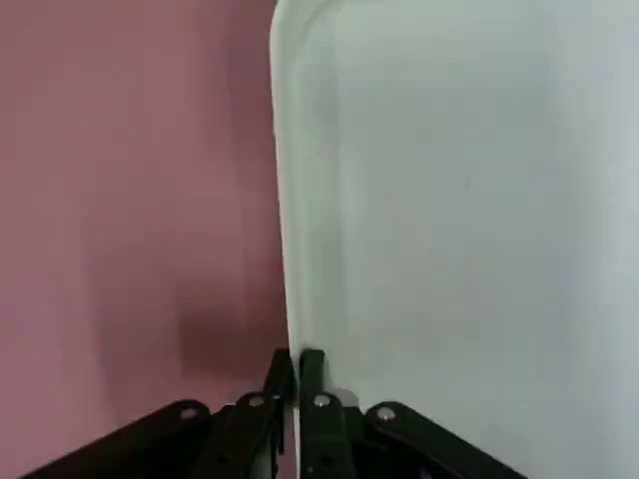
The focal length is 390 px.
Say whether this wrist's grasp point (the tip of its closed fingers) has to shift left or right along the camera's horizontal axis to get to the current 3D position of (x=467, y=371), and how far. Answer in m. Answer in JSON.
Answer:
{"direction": "right", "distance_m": 0.066}

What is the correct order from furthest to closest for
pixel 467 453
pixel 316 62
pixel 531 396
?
pixel 531 396, pixel 316 62, pixel 467 453

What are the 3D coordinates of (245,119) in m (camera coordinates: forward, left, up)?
(0.147, 0.029, 0.048)

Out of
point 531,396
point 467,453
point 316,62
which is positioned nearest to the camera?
point 467,453

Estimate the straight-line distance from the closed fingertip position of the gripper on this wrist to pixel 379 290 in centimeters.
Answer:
4.6

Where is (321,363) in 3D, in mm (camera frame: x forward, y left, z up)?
(139, 0, -43)

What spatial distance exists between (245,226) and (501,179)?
9.8cm

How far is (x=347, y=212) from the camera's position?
141 mm

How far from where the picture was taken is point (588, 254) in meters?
0.146

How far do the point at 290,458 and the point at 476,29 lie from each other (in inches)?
7.14

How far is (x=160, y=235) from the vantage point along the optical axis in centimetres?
15.3

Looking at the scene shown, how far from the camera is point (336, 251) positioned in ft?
0.468

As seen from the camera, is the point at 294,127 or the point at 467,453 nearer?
the point at 467,453

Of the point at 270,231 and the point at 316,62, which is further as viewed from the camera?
the point at 270,231

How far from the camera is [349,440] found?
84 mm

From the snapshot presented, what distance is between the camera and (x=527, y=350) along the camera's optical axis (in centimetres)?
15.0

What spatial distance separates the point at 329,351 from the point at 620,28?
15.8 centimetres

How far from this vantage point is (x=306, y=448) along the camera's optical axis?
8.1 cm

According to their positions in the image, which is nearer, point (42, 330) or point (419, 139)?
point (419, 139)

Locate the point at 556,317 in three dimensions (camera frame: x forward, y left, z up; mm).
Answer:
(149, -91, -28)

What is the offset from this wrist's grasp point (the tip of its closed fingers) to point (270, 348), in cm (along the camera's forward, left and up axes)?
(0.5, 1.3, 0.8)

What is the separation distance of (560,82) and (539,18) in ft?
0.075

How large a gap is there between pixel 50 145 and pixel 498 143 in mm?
168

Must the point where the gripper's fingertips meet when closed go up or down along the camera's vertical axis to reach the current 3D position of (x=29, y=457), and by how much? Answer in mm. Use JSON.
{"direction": "down", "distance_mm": 42}

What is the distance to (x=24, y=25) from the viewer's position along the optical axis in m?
0.141

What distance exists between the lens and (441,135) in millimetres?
138

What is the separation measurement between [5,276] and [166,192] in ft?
0.246
